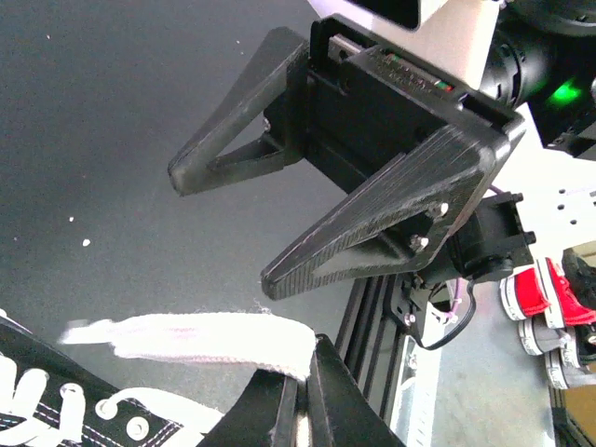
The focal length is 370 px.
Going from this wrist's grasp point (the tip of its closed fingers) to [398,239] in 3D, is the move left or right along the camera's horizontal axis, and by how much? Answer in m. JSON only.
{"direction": "right", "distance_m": 0.039}

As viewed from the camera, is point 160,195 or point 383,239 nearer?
point 383,239

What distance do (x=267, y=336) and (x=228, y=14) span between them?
17.10 inches

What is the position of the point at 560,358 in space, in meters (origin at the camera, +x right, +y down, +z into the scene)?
(0.499, 0.254, 0.691)

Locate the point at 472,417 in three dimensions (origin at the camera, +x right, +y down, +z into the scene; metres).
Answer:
(0.229, 0.253, 0.478)

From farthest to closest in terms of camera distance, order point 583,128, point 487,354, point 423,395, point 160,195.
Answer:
1. point 487,354
2. point 423,395
3. point 160,195
4. point 583,128

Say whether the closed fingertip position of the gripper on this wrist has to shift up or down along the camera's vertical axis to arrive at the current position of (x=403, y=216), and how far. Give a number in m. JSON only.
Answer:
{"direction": "up", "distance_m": 0.036}

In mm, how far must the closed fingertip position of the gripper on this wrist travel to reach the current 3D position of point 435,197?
62

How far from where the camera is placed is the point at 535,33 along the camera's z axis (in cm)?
17.3

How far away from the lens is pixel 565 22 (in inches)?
5.96

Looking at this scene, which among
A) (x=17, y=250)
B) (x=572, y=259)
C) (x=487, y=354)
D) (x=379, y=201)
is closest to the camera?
(x=379, y=201)

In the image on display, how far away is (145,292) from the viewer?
24.9 centimetres

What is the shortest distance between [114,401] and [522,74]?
24.4cm

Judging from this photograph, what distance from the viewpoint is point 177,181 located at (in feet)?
0.466

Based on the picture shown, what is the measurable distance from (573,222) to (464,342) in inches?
9.89

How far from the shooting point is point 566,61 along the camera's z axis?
186 millimetres

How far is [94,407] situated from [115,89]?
228 mm

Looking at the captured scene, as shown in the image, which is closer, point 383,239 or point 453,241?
point 383,239

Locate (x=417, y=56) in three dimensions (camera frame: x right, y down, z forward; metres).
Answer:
(0.046, -0.066, 0.141)

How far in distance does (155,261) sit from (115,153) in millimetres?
85

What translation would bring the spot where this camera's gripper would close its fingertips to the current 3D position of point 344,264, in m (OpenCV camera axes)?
(0.016, -0.019, 0.039)

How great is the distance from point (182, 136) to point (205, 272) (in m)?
0.119

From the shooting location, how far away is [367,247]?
14.5 centimetres

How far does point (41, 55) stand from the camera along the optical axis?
0.252 m

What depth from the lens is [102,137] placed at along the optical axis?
0.863 ft

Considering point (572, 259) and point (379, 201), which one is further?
point (572, 259)

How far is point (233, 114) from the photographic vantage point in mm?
141
